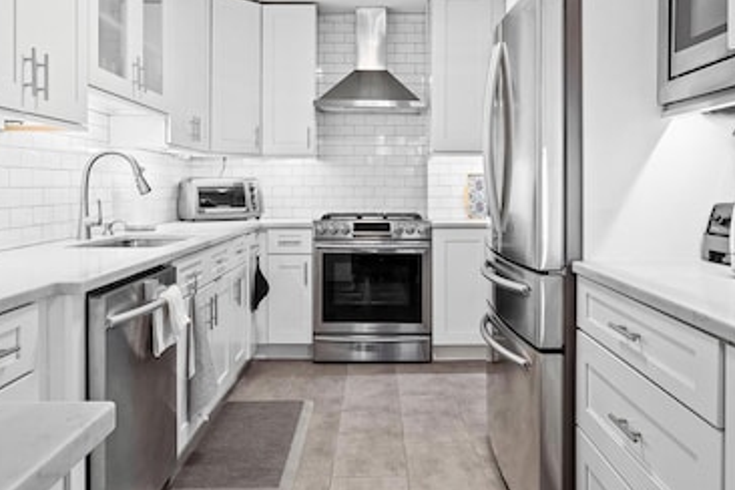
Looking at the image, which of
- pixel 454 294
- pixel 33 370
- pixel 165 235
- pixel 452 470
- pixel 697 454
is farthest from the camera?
pixel 454 294

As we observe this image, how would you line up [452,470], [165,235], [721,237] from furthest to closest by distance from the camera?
[165,235]
[452,470]
[721,237]

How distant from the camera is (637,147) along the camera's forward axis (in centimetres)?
217

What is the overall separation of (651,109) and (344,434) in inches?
76.9

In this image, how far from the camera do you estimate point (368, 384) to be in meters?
4.07

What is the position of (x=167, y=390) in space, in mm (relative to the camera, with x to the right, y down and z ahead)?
(-677, 490, 2451)

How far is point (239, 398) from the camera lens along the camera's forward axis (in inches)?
151

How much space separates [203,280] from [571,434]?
166 cm

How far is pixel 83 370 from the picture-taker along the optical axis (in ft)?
6.29

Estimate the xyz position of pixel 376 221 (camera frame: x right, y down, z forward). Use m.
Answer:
(0.06, -0.15, 4.47)

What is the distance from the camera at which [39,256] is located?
2.42m

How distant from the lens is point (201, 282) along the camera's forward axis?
3026 millimetres

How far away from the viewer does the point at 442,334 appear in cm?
448

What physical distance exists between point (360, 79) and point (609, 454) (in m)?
3.51

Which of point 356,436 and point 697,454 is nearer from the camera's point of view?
point 697,454

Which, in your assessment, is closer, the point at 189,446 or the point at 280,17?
the point at 189,446

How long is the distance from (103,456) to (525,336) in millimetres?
1299

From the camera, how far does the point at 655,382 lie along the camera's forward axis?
1.59m

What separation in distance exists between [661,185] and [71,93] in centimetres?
200

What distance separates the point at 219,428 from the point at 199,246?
0.94 m

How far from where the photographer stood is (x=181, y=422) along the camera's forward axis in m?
2.72

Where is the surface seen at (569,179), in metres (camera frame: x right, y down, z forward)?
(0.63, -0.21, 2.16)

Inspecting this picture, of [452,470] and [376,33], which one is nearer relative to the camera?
[452,470]
